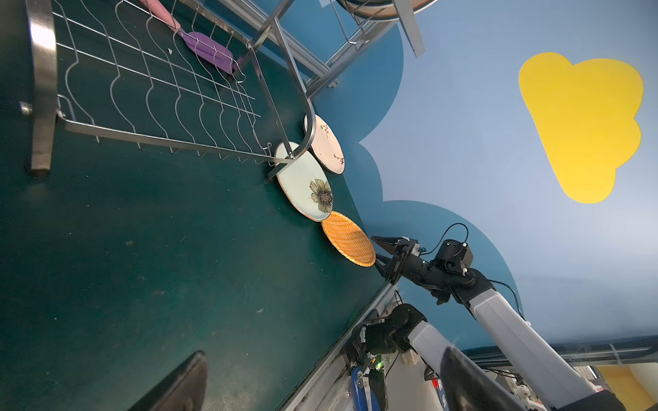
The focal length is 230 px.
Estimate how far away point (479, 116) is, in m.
0.64
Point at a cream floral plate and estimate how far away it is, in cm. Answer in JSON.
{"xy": [302, 178], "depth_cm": 56.2}
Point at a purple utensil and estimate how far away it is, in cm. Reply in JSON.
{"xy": [202, 45], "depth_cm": 43.1}
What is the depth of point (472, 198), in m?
0.68
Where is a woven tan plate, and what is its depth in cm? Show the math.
Position in the image: (345, 236)
Edges: (327, 217), (373, 263)
Span in the image = √((373 − 327)² + (263 − 217)²) = 65 px
Physical span ≈ 15.7 cm
Depth = focal length × physical span ÷ span in the image = 230 × 15.7 ÷ 65 = 55.6 cm
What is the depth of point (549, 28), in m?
0.55
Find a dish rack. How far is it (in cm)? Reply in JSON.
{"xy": [177, 103], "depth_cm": 36.2}
